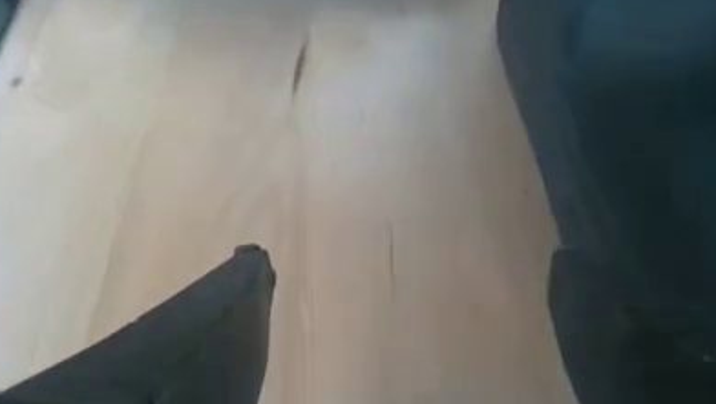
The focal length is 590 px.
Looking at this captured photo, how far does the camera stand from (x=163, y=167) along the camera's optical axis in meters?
0.164

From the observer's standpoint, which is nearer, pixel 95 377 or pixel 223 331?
pixel 95 377

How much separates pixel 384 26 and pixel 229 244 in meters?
0.110

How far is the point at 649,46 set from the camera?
194mm

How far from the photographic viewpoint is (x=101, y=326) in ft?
0.430

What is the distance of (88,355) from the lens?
0.228 feet

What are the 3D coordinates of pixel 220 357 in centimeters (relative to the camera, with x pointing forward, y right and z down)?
(8.8, -2.0, 2.3)

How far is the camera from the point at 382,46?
0.209 metres

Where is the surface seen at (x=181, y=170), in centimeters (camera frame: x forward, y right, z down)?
(16.4, -4.9, -0.9)

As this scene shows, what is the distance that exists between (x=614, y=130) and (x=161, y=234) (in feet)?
0.414

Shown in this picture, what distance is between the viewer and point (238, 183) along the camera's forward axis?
0.162 m

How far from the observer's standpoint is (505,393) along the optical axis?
125mm

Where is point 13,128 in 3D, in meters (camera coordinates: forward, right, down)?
(0.172, -0.101, -0.021)

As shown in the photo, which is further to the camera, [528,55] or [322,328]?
[528,55]

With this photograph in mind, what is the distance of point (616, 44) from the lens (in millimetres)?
195

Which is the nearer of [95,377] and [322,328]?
[95,377]

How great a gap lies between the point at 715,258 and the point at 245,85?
0.140 metres

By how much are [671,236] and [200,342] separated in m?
0.118

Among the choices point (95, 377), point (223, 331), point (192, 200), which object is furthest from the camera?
point (192, 200)

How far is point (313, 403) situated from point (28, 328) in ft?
0.214

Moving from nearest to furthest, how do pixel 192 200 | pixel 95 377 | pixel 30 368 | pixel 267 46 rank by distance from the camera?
pixel 95 377 < pixel 30 368 < pixel 192 200 < pixel 267 46

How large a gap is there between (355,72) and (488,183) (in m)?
0.062

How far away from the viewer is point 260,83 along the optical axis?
0.191m
